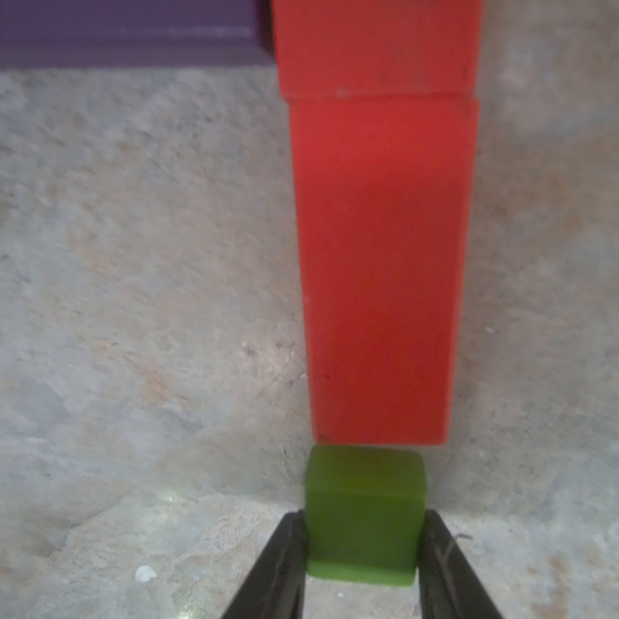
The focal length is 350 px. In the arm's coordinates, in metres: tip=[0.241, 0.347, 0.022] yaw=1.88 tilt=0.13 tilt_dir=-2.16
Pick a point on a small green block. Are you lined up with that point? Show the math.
Small green block: pixel (364, 515)
Going straight down, the gripper lands at: (363, 523)
Offset right in the picture ≈ 0.001 m
Offset up in the picture ≈ 0.010 m
Picture right, in the arm's axes = (cos(yaw), sin(yaw)) = (cos(1.88), sin(1.88)) = (-0.304, 0.953)
Picture up, in the arm's axes = (-sin(yaw), cos(yaw)) = (-0.953, -0.304)
Move = offset right * picture right + offset up * picture up = 0.001 * (-0.304, 0.953) + 0.010 * (-0.953, -0.304) = (-0.010, -0.002) m
Target = tip + move = (0.241, 0.347) + (-0.010, -0.002) = (0.231, 0.345) m
Length of the move = sqrt((-0.010)^2 + (-0.002)^2) = 0.010 m
Lined up (within 0.02 m)? 0.010 < 0.02, so yes
